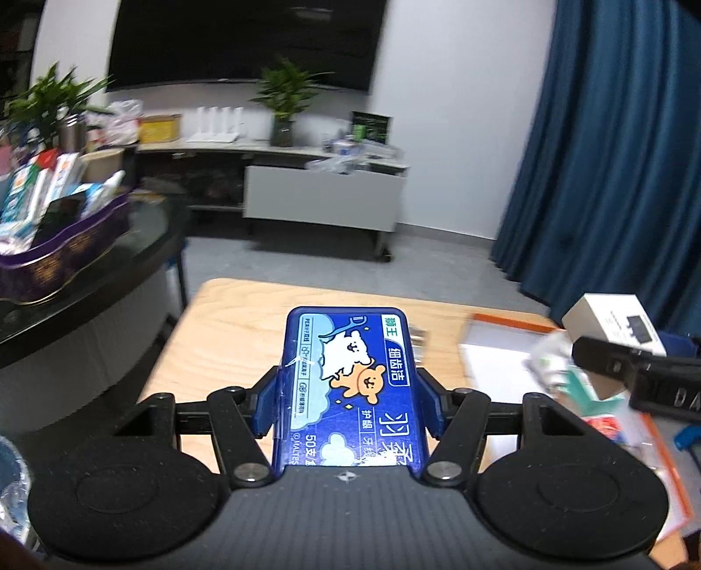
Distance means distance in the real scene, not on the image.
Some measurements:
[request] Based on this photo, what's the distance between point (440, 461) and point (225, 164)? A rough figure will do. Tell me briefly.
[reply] It's about 1446 mm.
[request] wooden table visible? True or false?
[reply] true
